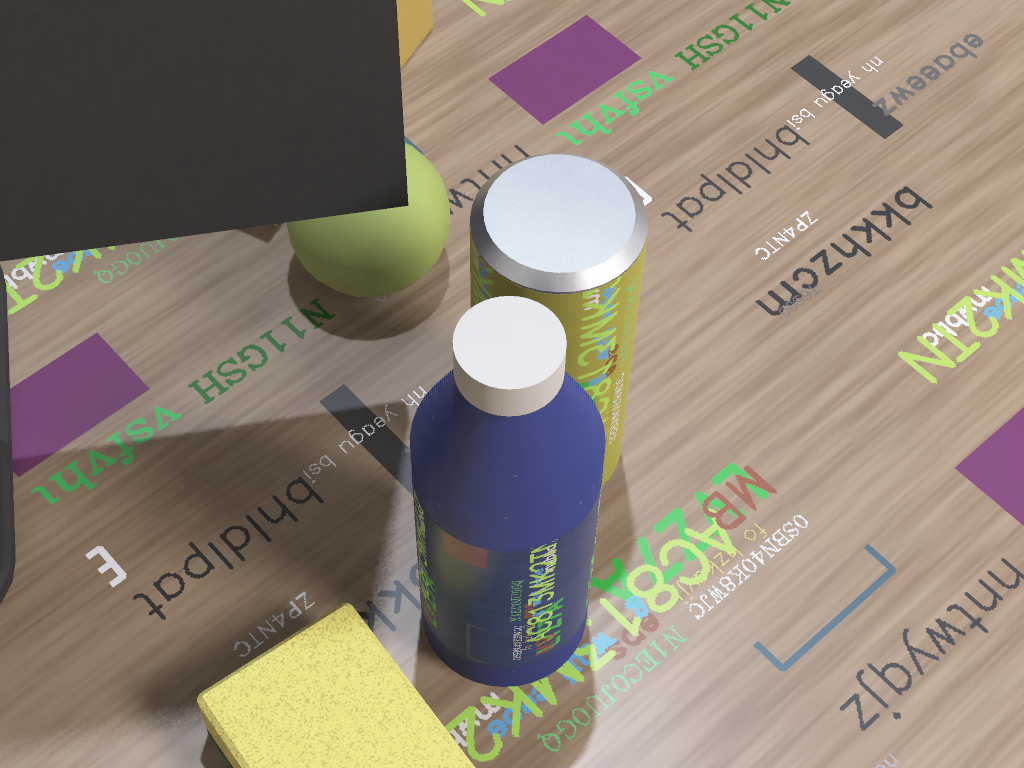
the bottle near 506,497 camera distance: 0.478 m
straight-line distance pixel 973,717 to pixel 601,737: 0.122 m
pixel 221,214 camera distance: 0.552 m
